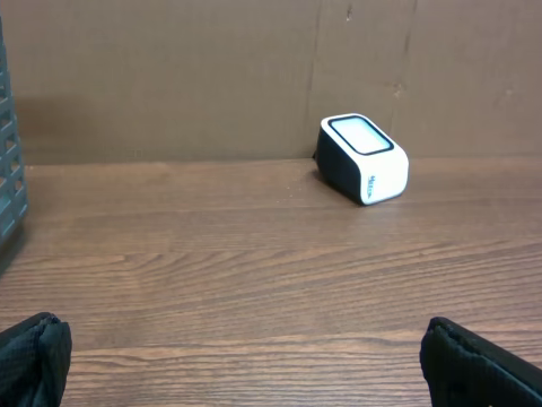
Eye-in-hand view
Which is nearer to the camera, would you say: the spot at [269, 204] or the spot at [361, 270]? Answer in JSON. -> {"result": "spot at [361, 270]"}
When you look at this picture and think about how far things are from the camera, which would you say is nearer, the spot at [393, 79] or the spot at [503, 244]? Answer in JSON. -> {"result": "spot at [503, 244]"}
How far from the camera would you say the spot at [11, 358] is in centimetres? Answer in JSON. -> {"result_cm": 7.2}
